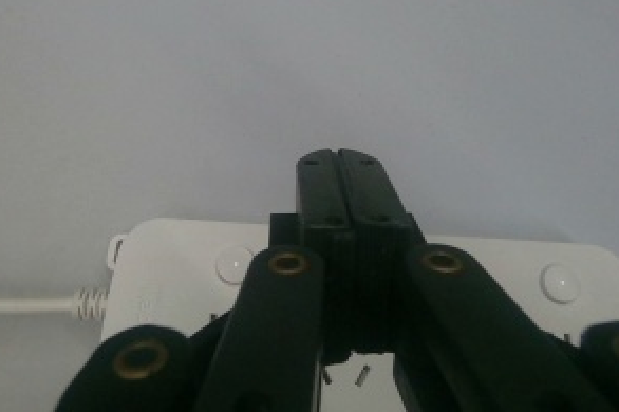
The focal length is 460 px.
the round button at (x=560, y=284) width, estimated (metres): 0.014
